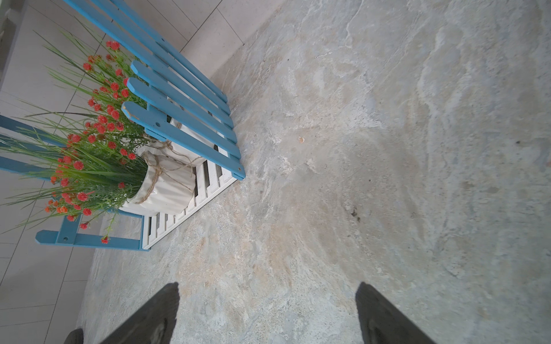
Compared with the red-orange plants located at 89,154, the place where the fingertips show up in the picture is lower.
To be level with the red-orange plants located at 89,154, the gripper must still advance 16.1 centimetres.
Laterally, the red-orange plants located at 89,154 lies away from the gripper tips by 22.0 centimetres left.
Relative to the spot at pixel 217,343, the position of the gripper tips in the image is higher.
